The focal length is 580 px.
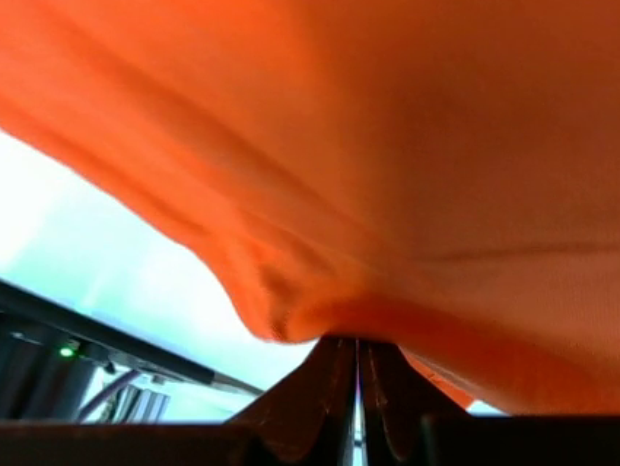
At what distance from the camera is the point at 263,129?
0.339 feet

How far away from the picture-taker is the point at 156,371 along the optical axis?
34.3 cm

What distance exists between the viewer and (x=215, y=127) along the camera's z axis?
0.11 metres

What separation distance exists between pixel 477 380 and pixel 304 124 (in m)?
0.08

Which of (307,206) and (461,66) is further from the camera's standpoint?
(307,206)

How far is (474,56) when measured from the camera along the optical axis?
81 mm

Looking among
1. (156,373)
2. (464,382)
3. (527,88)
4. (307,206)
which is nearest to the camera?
(527,88)

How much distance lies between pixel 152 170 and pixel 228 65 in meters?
0.04

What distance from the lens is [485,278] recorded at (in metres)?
0.12

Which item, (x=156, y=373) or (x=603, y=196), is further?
(x=156, y=373)

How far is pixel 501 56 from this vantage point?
8.0 centimetres

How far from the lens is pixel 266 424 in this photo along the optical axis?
77 mm

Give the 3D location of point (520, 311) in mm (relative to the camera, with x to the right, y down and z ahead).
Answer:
(46, 17, 121)

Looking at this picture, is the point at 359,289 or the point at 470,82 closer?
the point at 470,82

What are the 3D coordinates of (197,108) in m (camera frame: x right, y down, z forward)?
(-0.020, -0.022, 0.105)

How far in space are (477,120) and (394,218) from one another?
0.090 ft

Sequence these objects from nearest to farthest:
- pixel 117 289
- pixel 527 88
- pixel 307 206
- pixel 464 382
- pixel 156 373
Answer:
pixel 527 88 → pixel 307 206 → pixel 464 382 → pixel 117 289 → pixel 156 373

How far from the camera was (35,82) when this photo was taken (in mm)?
115

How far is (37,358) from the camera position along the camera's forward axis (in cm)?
28.5

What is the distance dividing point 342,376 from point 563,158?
55 millimetres

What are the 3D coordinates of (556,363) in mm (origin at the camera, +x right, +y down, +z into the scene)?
(58, 31, 131)

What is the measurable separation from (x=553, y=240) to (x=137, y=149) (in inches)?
3.26

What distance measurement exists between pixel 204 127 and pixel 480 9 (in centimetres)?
5.4
